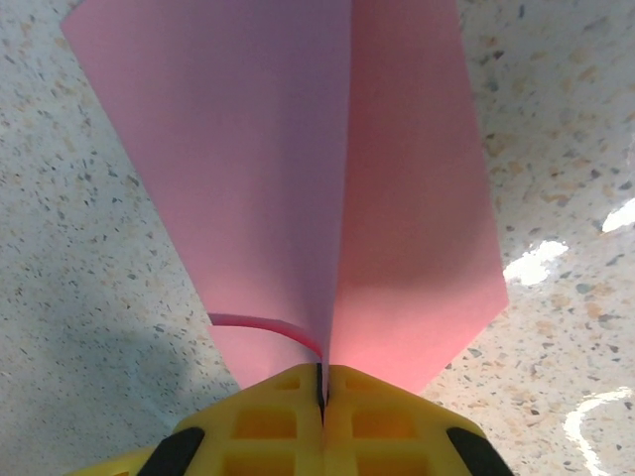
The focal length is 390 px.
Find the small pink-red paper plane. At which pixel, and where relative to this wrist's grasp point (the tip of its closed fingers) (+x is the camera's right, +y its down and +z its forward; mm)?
(258, 178), offset (-17, -51, 10)

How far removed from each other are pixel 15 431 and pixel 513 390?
416 millimetres

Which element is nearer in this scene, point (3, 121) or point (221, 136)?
point (221, 136)

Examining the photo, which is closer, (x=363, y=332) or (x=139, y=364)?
(x=363, y=332)

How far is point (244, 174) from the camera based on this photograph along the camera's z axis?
0.104 meters

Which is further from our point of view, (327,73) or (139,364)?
(139,364)

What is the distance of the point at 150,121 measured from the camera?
107 millimetres

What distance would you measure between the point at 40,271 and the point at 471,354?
0.184 meters

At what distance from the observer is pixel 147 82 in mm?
101

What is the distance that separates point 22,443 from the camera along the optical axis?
0.353m

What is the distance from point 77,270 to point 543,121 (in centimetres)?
17.3

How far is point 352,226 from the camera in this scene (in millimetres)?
98

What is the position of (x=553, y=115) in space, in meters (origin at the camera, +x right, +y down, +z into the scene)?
(0.044, -0.024, 0.072)

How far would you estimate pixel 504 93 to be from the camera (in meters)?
0.073

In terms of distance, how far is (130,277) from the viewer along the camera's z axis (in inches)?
5.92

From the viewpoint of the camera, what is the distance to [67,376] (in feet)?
0.747

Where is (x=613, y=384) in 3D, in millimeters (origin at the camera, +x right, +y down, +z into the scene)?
(73, 35, 96)
